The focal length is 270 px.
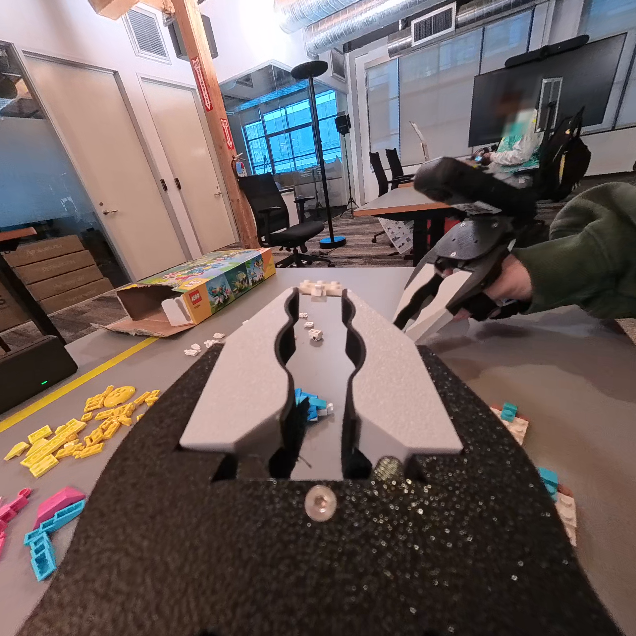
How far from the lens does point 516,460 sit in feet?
0.20

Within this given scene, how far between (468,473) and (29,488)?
326 millimetres

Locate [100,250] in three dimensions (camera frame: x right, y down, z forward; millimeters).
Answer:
(-2706, -838, 3316)

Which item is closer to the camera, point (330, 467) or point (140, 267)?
point (330, 467)

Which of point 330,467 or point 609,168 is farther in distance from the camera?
point 609,168

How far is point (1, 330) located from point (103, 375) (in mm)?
3697

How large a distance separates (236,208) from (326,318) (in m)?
3.58

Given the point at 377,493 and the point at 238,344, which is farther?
the point at 238,344

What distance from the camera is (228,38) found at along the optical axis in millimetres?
3845

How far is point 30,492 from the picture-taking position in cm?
21.4

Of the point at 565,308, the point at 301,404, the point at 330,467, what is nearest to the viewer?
the point at 330,467

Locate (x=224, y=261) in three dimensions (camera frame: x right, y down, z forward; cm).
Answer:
(-19.9, -12.0, 56.8)

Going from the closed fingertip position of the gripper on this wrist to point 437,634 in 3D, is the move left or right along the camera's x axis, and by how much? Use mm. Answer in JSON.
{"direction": "right", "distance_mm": 16}

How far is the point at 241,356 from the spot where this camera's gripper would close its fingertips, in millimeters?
74

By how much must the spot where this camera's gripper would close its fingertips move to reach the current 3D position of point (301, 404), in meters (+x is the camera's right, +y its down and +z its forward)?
(-0.015, 0.091, 0.082)

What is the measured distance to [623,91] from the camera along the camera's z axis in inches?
162.97

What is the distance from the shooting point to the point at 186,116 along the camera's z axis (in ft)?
13.46

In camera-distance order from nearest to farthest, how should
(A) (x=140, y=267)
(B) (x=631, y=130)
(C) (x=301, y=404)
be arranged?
(C) (x=301, y=404)
(A) (x=140, y=267)
(B) (x=631, y=130)

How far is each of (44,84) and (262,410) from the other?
180.75 inches

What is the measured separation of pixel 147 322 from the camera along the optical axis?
49.5 cm

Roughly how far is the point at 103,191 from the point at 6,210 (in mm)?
931

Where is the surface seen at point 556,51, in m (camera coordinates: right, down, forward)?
(3.276, -3.668, 3.672)

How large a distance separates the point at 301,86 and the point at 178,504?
20.006 ft

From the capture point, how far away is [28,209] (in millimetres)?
2735

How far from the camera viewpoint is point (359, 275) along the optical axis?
0.54 metres

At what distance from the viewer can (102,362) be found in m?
0.39

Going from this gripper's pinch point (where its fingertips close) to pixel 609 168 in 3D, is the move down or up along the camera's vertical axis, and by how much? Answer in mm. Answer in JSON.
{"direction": "up", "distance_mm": 2514}
